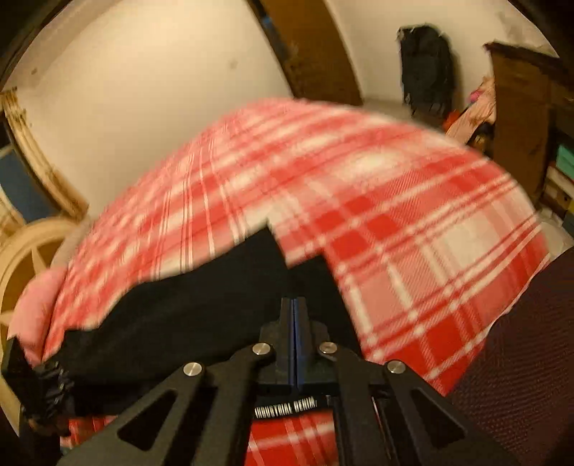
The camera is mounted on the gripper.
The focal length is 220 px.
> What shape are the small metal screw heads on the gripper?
Round, like circles
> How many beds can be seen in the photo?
There is one bed.
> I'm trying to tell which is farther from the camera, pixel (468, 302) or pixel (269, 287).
As for pixel (468, 302) and pixel (269, 287), the farther away is pixel (269, 287).
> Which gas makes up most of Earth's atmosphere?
Nitrogen
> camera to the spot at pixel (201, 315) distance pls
Relative to the camera, the spot at pixel (201, 315) sits at a depth of 21.6 cm.
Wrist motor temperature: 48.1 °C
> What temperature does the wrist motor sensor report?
The wrist motor sensor reports 48.1 °C.
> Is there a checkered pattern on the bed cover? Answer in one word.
Yes
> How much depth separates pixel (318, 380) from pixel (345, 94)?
The depth gap between pixel (318, 380) and the farther pixel (345, 94) is 193.4 cm.
